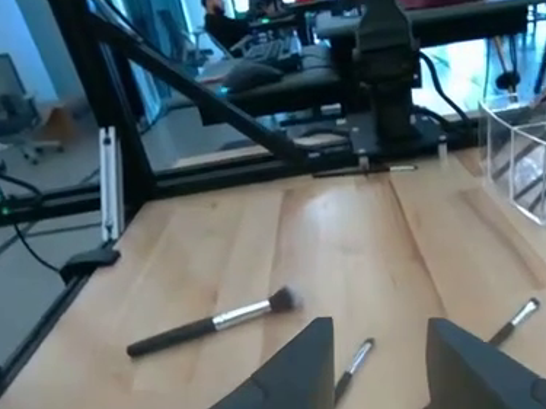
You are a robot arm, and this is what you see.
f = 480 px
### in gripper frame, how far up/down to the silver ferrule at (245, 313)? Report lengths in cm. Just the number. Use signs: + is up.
-11.9

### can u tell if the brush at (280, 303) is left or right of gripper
left

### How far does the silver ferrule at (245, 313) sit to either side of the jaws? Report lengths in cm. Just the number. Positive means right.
-8.6

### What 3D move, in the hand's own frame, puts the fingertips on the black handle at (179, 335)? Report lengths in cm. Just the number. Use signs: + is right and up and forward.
(-13.4, -12.8, 22.5)

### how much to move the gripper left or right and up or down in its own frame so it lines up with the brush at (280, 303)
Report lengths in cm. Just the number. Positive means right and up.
(-5.9, -11.3)

